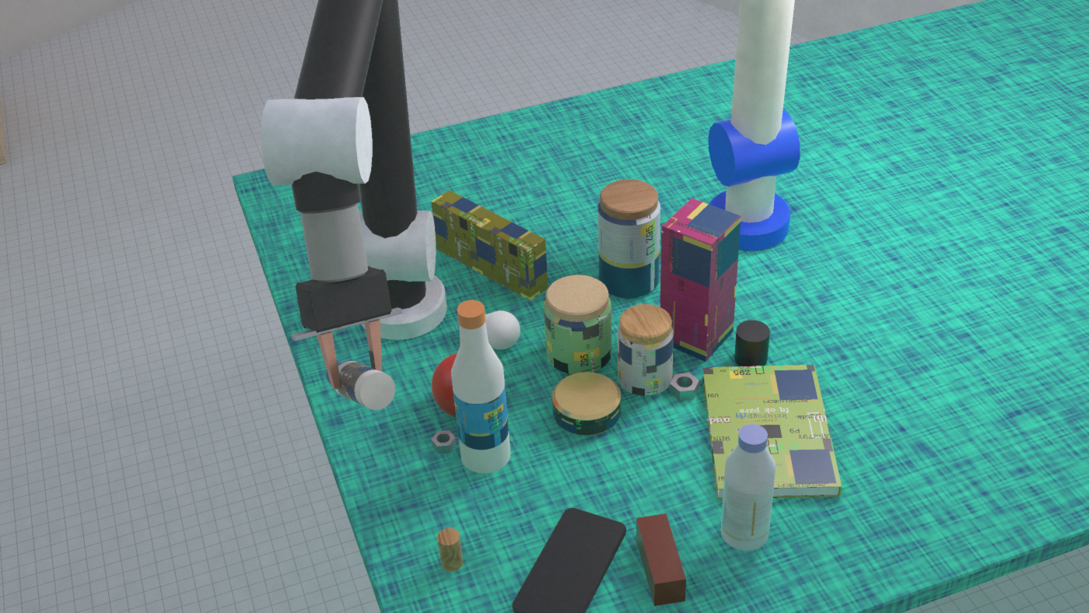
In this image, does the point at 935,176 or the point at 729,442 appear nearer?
the point at 729,442

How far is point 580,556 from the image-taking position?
1.429 m

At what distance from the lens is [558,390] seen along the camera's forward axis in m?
1.597

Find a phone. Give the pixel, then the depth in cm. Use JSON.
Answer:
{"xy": [571, 564], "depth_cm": 142.1}

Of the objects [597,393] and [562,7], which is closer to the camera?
[597,393]

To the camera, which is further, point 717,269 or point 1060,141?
point 1060,141

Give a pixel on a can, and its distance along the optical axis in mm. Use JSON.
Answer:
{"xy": [586, 404], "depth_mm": 1575}

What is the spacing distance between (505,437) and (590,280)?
24.6 cm

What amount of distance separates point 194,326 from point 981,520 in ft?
6.957

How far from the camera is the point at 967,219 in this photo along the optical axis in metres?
1.887

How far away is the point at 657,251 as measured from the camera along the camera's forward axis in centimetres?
175.3

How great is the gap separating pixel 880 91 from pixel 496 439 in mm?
1043

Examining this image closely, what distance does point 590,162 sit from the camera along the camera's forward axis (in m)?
2.045

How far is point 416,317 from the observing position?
1717 millimetres

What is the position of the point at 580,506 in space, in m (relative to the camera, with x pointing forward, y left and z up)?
(1.496, -0.042, -0.232)

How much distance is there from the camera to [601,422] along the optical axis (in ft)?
5.145

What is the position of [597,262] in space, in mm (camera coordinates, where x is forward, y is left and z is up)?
(1847, -75, 63)

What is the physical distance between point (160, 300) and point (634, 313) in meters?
1.898

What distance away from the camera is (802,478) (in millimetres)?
1492
